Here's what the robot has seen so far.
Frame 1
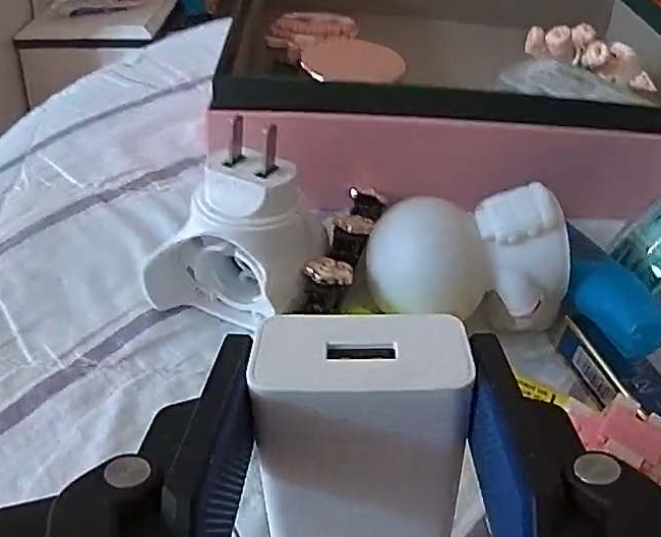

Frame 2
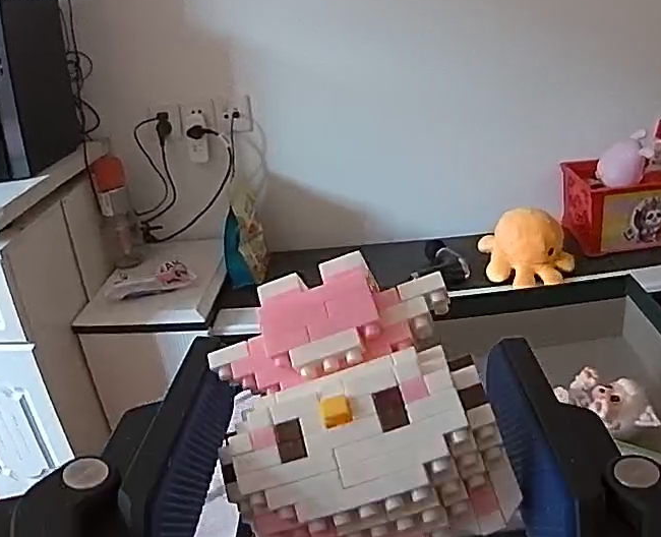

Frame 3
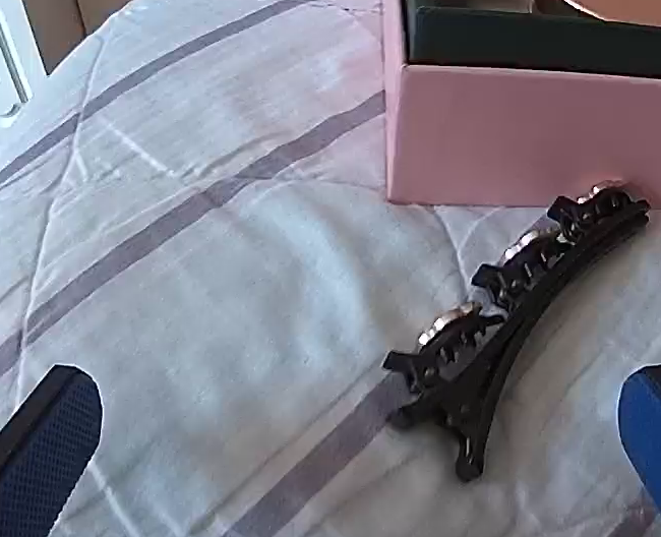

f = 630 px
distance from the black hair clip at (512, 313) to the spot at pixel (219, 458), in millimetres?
That's roughly 69 mm.
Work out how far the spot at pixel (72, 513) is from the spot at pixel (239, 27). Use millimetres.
Straight line: 169 mm.
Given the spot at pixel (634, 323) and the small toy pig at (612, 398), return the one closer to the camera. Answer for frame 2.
The small toy pig at (612, 398), by the look of it.
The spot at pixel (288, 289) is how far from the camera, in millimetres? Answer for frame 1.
That's 197 mm.
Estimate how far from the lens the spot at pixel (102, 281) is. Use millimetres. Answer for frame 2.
It's roughly 1374 mm from the lens.
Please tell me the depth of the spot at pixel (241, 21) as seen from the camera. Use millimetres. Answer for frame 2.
The depth is 1333 mm.
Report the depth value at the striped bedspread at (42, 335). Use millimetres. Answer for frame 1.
I'd estimate 199 mm.
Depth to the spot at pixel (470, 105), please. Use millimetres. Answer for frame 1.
Roughly 236 mm.
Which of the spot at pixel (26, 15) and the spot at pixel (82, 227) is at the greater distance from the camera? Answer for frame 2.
Farther: the spot at pixel (82, 227)
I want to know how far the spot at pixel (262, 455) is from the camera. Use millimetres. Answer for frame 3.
It's 123 mm away.
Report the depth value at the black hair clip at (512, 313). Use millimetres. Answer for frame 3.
I'd estimate 134 mm.
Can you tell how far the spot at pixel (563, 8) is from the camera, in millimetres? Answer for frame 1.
That's 428 mm.
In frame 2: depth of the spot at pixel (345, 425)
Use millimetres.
89 mm or so.
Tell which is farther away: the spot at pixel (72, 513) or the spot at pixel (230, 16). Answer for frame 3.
the spot at pixel (230, 16)
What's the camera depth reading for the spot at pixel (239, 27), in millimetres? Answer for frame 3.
It's roughly 212 mm from the lens.
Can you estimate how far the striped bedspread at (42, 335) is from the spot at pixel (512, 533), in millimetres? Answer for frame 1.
Roughly 173 mm in a straight line.
